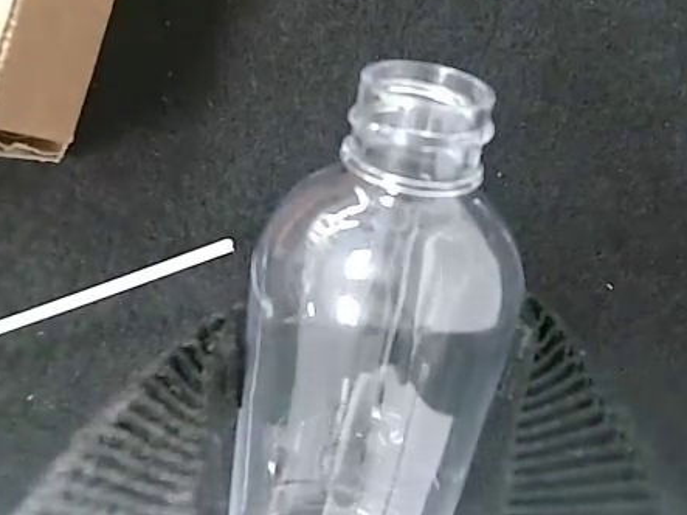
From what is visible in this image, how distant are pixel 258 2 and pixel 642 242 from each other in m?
0.12

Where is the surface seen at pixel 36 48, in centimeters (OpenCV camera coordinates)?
(-5.9, -4.0, 13.6)

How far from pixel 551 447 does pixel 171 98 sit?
127 mm

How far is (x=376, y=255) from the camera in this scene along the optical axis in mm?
115

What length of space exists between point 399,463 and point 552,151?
3.72 inches

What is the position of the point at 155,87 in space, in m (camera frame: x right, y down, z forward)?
(-0.047, -0.042, 0.176)

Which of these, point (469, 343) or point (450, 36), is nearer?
point (469, 343)

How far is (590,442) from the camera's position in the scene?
92 millimetres

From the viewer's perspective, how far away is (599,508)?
8.4 cm

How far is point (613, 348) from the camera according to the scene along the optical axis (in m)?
0.18

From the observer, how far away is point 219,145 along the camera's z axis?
17.7cm

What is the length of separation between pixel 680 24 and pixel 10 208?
17.5cm

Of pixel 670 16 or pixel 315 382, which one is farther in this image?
pixel 670 16

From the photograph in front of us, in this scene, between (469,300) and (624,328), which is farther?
(624,328)

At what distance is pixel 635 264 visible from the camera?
0.18 m

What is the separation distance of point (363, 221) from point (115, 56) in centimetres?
9.5

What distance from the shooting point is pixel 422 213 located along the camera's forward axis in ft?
0.38

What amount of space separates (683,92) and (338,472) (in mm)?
130

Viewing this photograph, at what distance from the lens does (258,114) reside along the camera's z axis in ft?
0.58

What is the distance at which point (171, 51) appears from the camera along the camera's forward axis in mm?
175

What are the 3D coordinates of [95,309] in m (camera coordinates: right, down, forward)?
(-0.063, 0.013, 0.180)
